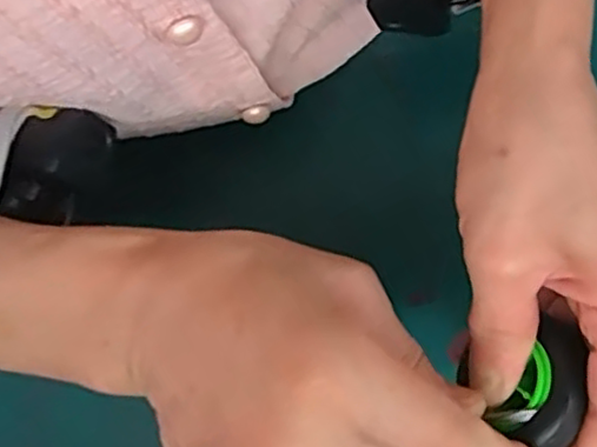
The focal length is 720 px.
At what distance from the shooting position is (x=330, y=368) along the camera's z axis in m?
0.207

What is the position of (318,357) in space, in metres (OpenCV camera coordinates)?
(0.007, 0.037, 0.209)

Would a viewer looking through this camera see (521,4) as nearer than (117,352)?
Yes

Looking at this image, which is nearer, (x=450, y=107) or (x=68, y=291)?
(x=68, y=291)

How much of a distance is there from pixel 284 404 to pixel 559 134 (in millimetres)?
109

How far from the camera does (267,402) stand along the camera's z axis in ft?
0.703

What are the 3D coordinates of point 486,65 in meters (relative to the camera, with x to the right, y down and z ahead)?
(0.060, -0.051, 0.222)

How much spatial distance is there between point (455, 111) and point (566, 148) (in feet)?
0.523

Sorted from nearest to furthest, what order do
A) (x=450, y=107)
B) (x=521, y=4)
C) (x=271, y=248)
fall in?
(x=521, y=4)
(x=271, y=248)
(x=450, y=107)

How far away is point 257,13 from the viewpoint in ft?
0.946

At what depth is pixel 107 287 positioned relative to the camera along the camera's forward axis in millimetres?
262

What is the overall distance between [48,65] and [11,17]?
26 millimetres

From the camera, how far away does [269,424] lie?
21.4 cm

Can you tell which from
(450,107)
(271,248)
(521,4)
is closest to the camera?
(521,4)

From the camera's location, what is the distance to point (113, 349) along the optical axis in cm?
26.3

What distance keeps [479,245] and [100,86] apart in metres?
0.144

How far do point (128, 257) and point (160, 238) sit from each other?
0.011m

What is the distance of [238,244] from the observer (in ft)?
0.826

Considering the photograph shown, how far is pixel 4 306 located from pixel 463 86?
0.212 m

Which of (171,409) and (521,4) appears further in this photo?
(171,409)

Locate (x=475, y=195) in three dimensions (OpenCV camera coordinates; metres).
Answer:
(0.055, -0.008, 0.218)

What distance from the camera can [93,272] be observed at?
0.868ft

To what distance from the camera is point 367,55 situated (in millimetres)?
360
